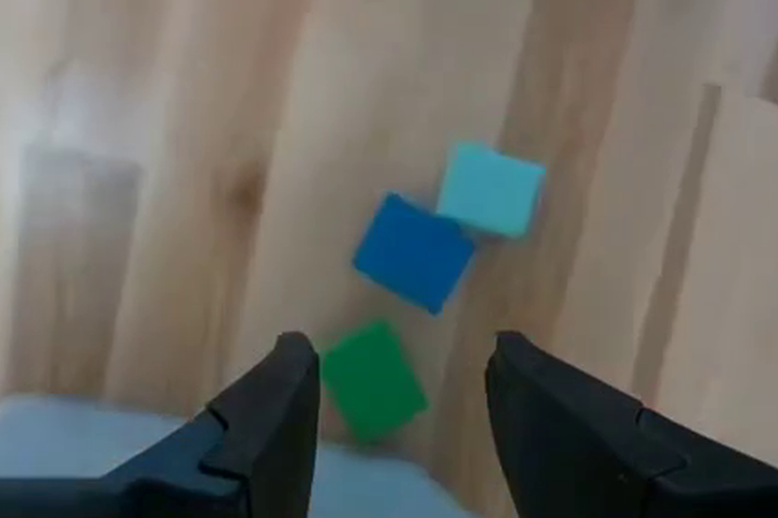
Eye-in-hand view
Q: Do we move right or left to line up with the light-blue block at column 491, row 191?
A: right
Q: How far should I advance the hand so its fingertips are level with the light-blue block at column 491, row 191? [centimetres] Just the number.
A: 12.1
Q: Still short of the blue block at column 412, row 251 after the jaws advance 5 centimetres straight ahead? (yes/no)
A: Yes.
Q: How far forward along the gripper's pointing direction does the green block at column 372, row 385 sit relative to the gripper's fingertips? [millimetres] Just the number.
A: 94
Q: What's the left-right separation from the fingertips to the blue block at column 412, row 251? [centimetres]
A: right by 1.4
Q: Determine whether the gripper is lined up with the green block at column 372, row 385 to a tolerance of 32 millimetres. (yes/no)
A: No.
